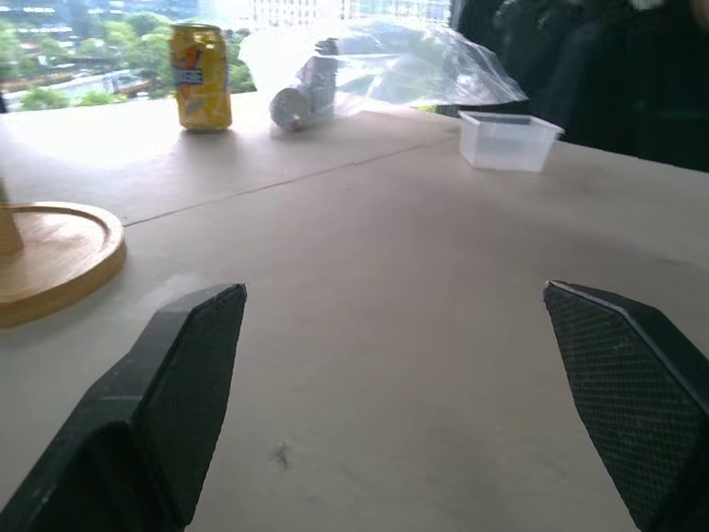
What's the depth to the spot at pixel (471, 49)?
roughly 659 mm
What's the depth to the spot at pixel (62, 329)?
roughly 213 mm
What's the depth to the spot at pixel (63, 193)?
roughly 360 mm
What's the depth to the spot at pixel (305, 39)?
roughly 568 mm
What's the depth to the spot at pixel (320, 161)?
roughly 484 mm
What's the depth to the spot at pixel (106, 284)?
roughly 252 mm
